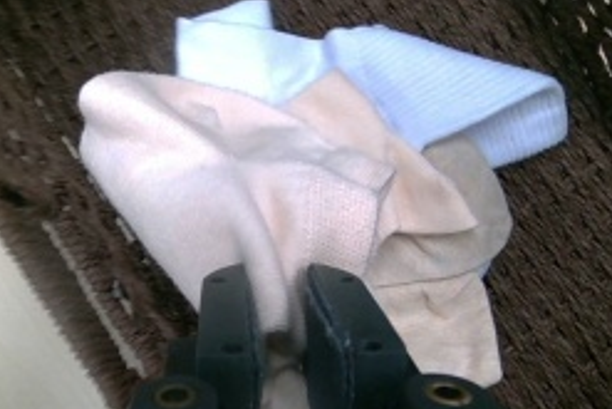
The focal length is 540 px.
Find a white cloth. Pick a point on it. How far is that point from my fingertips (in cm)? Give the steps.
Where the fingertips would meet: at (272, 308), depth: about 11.2 cm
White cloth: at (444, 92), depth: about 24.4 cm
Forward = object depth - fingertip depth = 24.4 - 11.2 = 13.2 cm
Right of the fingertips: about 8.9 cm
Down from the fingertips: about -9.0 cm
Distance = sqrt(forward^2 + right^2 + down^2) = sqrt(13.2^2 + 8.9^2 + (-9.0)^2) = 18.3 cm
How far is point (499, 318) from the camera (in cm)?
26.6
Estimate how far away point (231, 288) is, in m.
0.097
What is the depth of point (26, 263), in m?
0.175
